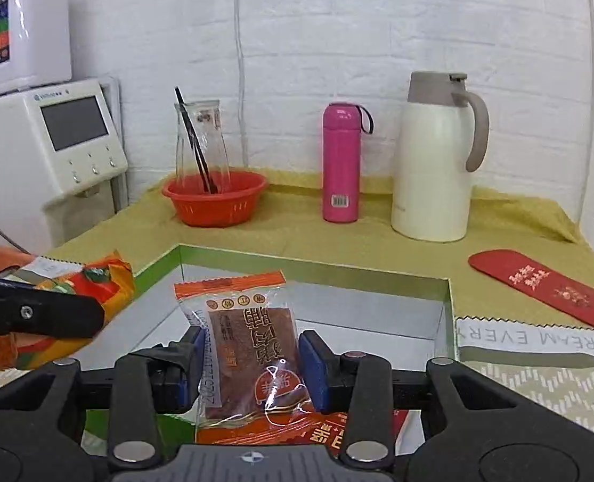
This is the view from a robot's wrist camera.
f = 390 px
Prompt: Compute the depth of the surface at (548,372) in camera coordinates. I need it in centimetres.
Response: 30.4 cm

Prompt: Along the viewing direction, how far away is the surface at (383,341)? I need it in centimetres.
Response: 36.3 cm

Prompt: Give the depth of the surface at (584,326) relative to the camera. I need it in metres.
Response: 0.359 m

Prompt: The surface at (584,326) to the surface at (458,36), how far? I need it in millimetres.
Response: 486 mm

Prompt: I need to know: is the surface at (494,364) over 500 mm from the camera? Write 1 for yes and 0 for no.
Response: 0

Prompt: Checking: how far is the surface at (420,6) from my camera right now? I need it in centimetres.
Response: 56.4 cm

